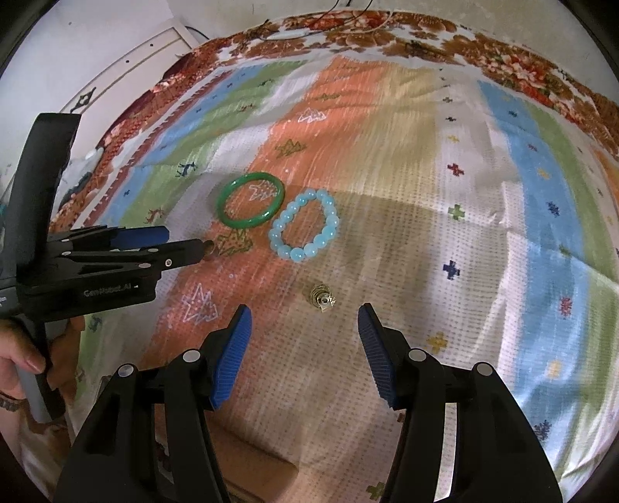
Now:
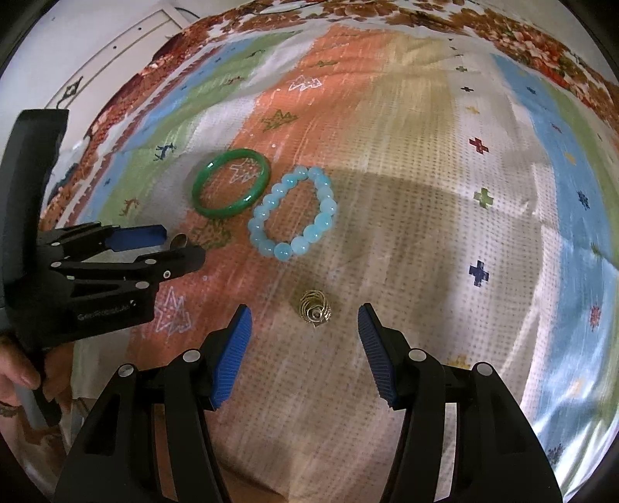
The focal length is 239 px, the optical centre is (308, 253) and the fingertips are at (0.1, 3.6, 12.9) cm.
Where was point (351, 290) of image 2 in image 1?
[350, 283]
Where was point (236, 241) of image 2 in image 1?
[258, 247]
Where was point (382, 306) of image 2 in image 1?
[374, 295]
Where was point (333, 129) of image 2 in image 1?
[336, 158]
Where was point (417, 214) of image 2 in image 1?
[401, 226]
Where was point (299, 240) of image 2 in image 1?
[309, 246]
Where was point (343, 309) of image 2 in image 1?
[344, 298]
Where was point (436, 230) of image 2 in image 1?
[416, 237]
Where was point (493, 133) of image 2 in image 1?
[469, 158]
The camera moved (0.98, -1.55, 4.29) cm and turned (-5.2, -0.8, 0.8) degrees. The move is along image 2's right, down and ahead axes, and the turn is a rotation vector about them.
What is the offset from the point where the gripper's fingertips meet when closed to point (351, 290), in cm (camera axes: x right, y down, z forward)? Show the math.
Same point in image 1: (350, 283)
Lens distortion: small
With the camera's turn undone = (350, 283) rotated by (5.2, 0.8, -0.8) degrees = (353, 261)
Shift in y = 261 − 290 = -29 px
Pixels from centre = 261 − 253 = 8 px
Depth = (focal length × move down − pixels from centre × move ahead) / shift = (239 × (-1.55) − 8 × 4.29) / (-29) = (-370.45 − 34.32) / (-29) = -404.77 / (-29) = 14.0 cm
Right of the camera = (x − centre x) × depth / focal length = (351 − 308) × 14.0 / 239 = 2.5 cm
Down from the camera = (y − centre y) × depth / focal length = (290 − 253) × 14.0 / 239 = 2.2 cm
Offset = (right, down, depth) − fingertips = (2.5, 2.2, 14.0) − (0.1, 3.6, 12.9) = (2.4, -1.4, 1.1) cm
Would closing now pinch that exact spot? maybe
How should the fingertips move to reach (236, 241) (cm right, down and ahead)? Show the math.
Same point in image 1: (258, 247)
Lens distortion: small
With the camera's turn undone = (258, 247) rotated by (5.2, 0.8, -0.8) degrees = (261, 226)
Shift in x = 261 − 236 = 25 px
Pixels from centre = 261 − 308 = -47 px
Depth = (focal length × move right − pixels from centre × move ahead) / shift = (239 × 0.98 − (-47) × 4.29) / 25 = (234.22 − (-201.63)) / 25 = 435.85 / 25 = 17.4 cm
Right of the camera ≈ -5.4 cm
Down from the camera ≈ -0.9 cm
Offset = (right, down, depth) − fingertips = (-5.4, -0.9, 17.4) − (0.1, 3.6, 12.9) = (-5.5, -4.5, 4.5) cm
Would closing now pinch that exact spot? no
